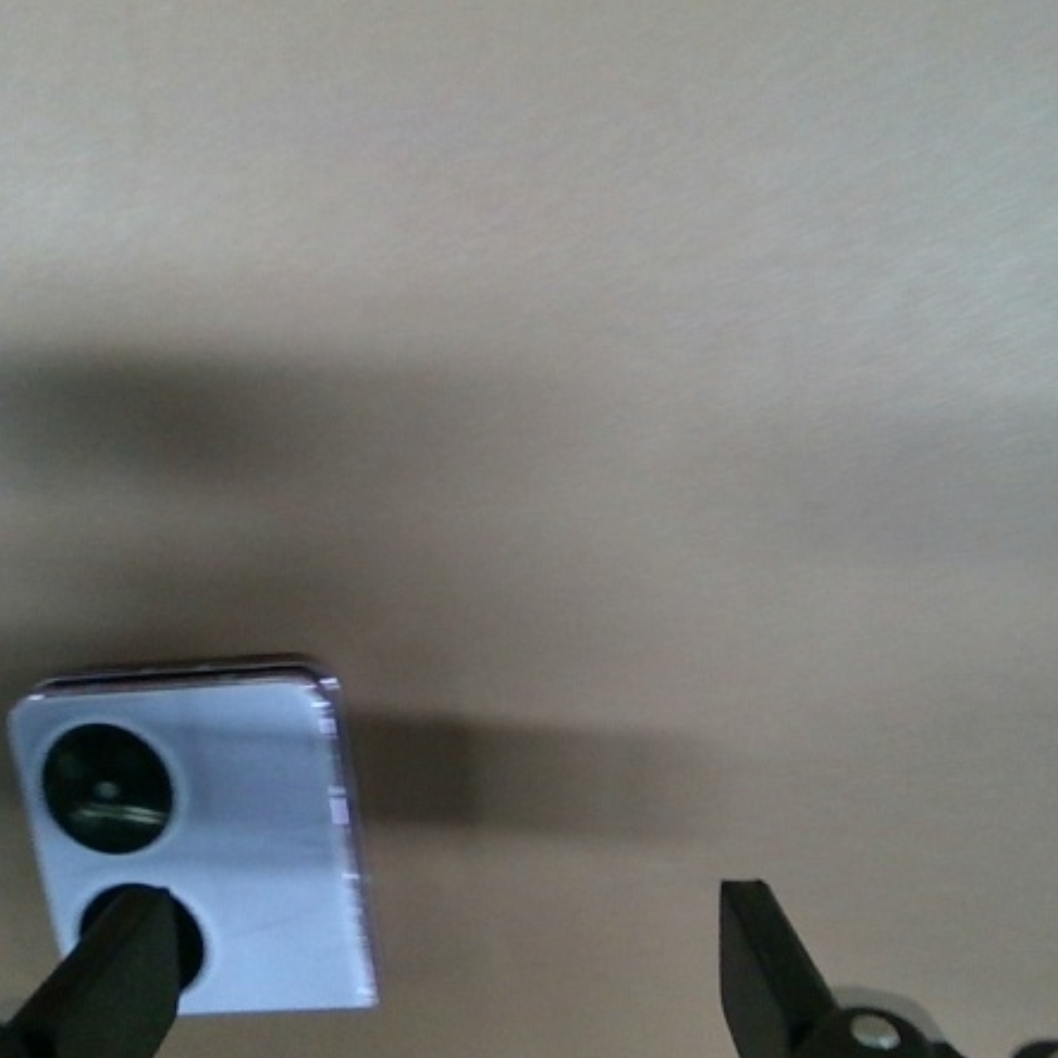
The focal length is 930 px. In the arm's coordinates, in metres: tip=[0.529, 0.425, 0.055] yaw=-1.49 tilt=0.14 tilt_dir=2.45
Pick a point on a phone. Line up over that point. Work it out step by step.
Phone: at (194, 779)
Spot straight below the gripper: (482, 773)
Gap right in the picture ~ -0.062 m
Gap up in the picture ~ 0.005 m
Picture right, in the arm's axes = (cos(yaw), sin(yaw)) = (cos(-1.49), sin(-1.49)) = (0.081, -0.997)
Picture up, in the arm's axes = (-sin(yaw), cos(yaw)) = (0.997, 0.081)
Move = gap right * picture right + gap up * picture up = -0.062 * (0.081, -0.997) + 0.005 * (0.997, 0.081) = (0.000, 0.062) m
Goal = tip + move = (0.529, 0.425) + (0.000, 0.062) = (0.529, 0.487) m
Distance to move = sqrt(0.000**2 + 0.062**2) = 0.062 m
Lined up already (within 0.02 m)? 0.062 >= 0.02, so no
